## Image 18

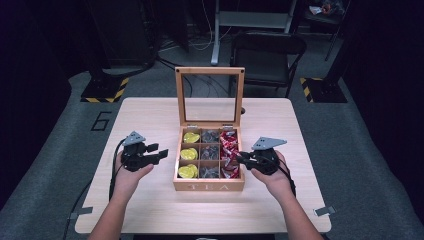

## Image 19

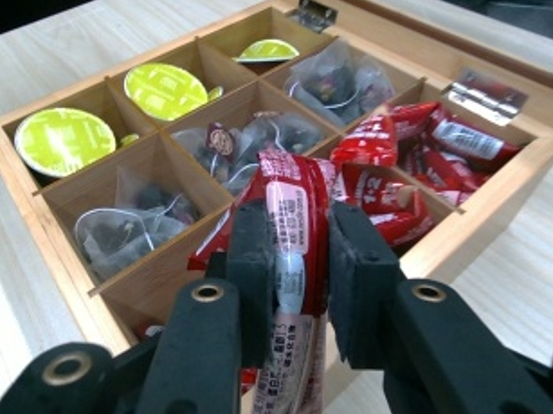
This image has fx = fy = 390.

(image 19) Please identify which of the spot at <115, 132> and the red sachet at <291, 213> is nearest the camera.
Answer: the red sachet at <291, 213>
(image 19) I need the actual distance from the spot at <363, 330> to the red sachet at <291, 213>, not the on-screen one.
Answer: roughly 0.029 meters
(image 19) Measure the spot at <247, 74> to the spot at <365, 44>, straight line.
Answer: roughly 0.080 meters
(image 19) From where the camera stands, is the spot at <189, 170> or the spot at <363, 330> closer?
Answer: the spot at <363, 330>
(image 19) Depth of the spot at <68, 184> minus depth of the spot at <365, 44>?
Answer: roughly -0.064 meters
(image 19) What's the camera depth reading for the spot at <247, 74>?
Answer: roughly 0.244 meters
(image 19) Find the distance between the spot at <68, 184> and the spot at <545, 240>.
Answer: roughly 0.278 meters
